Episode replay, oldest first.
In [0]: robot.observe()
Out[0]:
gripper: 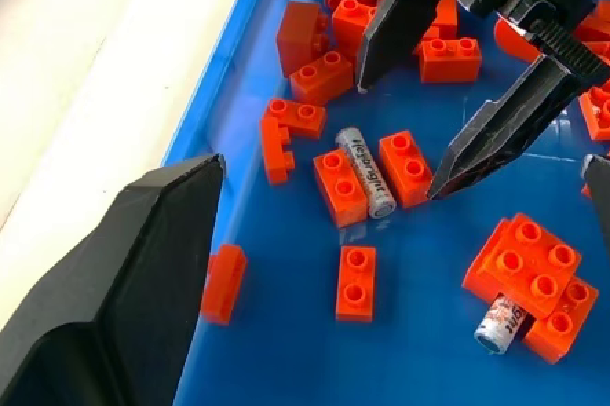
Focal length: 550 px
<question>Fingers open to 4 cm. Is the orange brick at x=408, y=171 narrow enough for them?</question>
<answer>yes</answer>
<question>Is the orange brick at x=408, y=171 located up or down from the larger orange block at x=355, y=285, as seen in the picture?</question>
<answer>up</answer>
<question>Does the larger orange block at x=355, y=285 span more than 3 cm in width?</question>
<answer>no</answer>
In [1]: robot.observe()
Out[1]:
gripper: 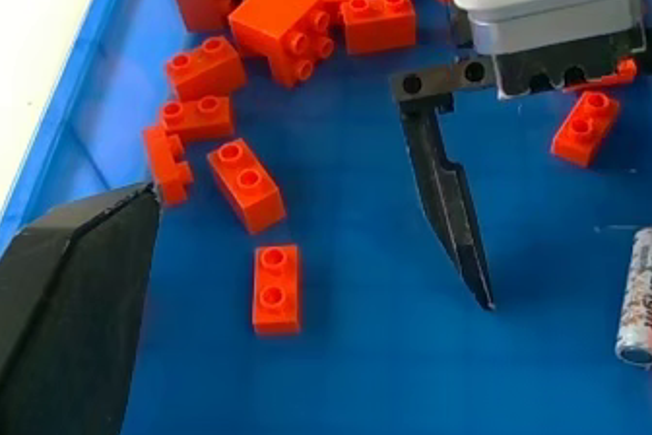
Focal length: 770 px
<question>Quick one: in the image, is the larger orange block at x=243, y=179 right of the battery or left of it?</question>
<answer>left</answer>
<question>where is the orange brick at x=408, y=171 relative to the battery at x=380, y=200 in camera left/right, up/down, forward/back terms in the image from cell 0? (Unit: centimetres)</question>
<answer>1.2 cm right, 1.3 cm up, 0.2 cm back</answer>
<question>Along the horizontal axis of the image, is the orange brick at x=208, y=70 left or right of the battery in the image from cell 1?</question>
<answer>left</answer>
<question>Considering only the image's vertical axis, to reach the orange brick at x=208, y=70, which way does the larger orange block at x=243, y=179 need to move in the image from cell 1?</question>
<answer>up</answer>
